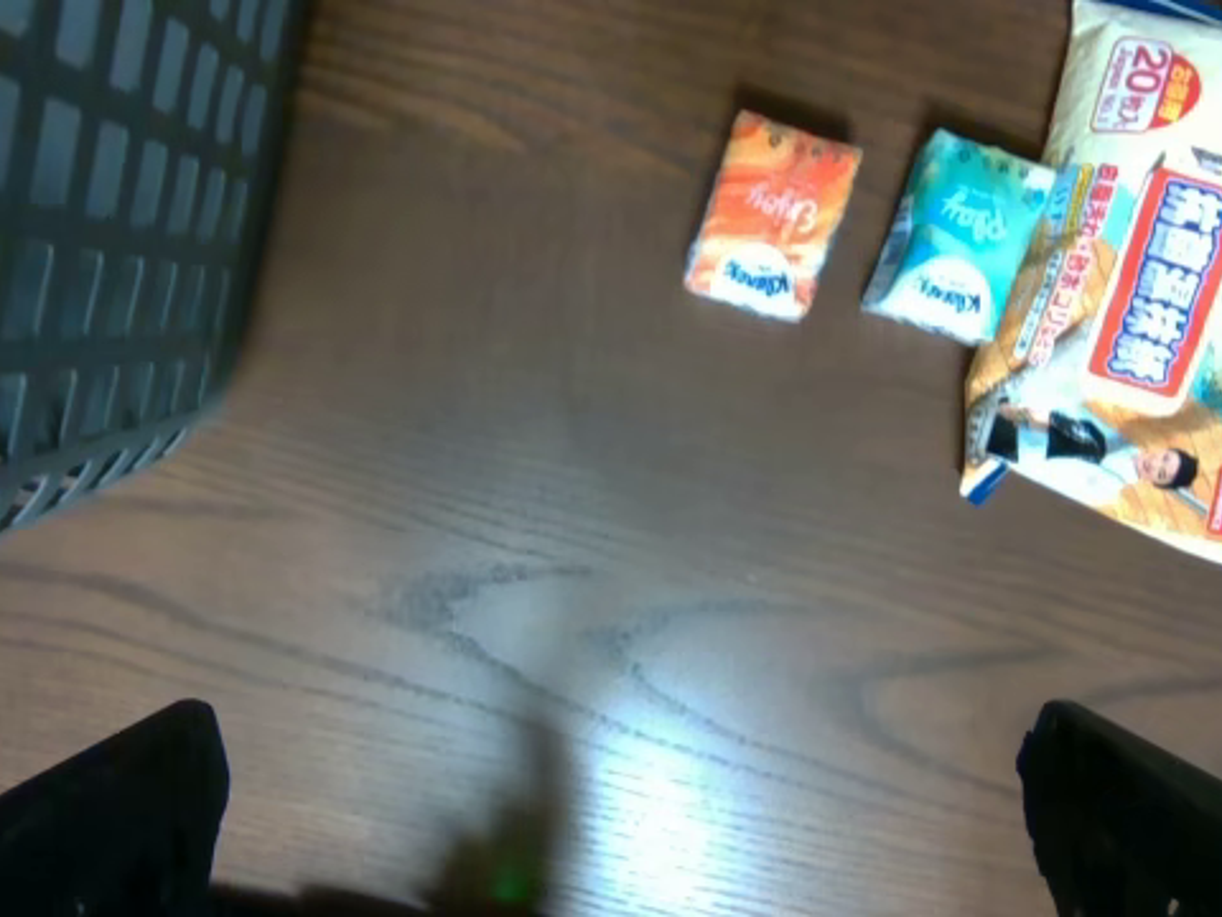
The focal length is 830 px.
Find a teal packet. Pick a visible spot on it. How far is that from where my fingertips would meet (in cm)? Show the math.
Where the fingertips would meet: pixel (608, 753), depth ≈ 9.5 cm
Teal packet: pixel (978, 192), depth ≈ 32.5 cm
Forward = object depth - fingertip depth = 32.5 - 9.5 = 23.0 cm
Right of the fingertips ≈ 14.4 cm
Down from the fingertips ≈ -14.0 cm
Distance = √(forward² + right² + down²) = √(23.0² + 14.4² + (-14.0)²) = 30.5 cm
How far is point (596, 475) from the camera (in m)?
0.38
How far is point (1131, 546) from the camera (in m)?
0.37
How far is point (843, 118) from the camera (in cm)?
35.5
